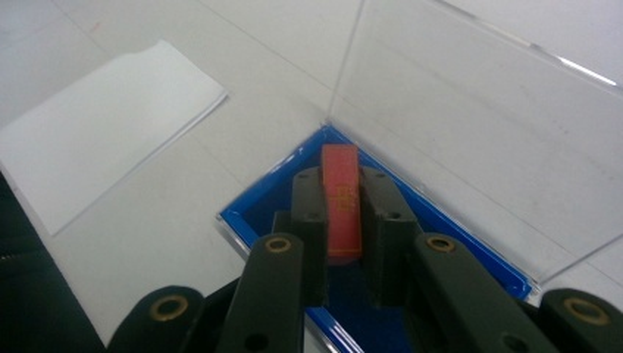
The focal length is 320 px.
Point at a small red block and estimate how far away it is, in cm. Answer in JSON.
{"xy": [340, 193], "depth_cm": 9.6}
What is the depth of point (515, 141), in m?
0.195
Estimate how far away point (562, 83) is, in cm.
21.2
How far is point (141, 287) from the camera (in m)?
0.173
